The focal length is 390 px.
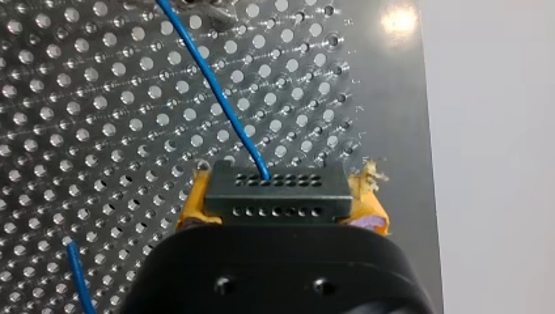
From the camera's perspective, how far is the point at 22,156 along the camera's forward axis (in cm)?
29.5

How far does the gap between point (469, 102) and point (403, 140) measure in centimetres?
5.9

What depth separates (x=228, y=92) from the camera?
285mm

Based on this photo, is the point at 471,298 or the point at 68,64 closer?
the point at 68,64

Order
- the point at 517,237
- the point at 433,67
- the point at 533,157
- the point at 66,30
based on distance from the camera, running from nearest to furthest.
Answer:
the point at 66,30, the point at 433,67, the point at 533,157, the point at 517,237

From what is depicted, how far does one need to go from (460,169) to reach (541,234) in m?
0.102

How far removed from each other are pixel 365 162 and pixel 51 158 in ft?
0.781

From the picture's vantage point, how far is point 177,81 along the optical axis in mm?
281

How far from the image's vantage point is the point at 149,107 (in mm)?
287

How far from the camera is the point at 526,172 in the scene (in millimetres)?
322

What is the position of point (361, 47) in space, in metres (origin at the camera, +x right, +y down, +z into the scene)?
(0.061, -0.081, 0.278)

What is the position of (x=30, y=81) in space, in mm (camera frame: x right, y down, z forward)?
(-174, -57, 279)

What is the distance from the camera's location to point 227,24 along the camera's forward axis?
27.0 cm

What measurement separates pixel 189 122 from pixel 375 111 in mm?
138

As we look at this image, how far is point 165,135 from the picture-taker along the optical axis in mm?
293

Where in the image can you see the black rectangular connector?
[272,190]

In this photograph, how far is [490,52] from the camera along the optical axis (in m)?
0.292

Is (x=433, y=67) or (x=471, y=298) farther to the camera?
(x=471, y=298)
